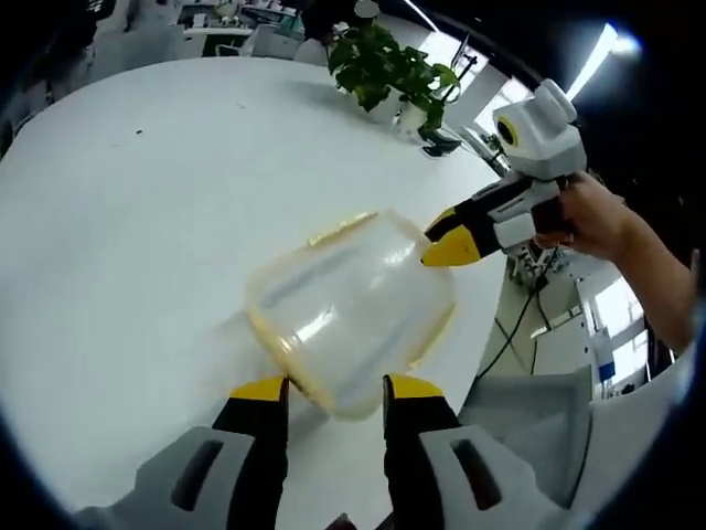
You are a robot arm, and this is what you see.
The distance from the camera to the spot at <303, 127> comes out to 39 cm.
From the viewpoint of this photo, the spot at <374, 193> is 36 cm away.
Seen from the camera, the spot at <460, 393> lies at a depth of 24 cm.
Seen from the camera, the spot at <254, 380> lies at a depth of 16 cm.
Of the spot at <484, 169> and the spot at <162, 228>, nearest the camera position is the spot at <162, 228>.
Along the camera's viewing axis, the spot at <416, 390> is 9 cm out.
